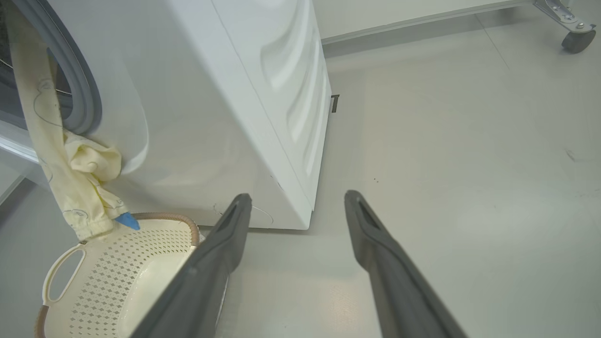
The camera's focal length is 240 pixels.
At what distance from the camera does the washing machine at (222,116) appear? Depth: 22.4 cm.
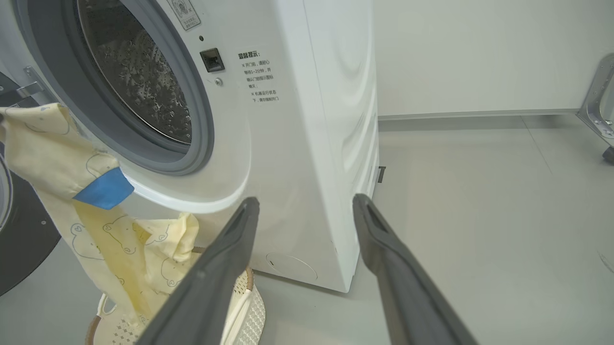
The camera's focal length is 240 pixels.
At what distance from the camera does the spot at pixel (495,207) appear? Depth: 53.9 cm.
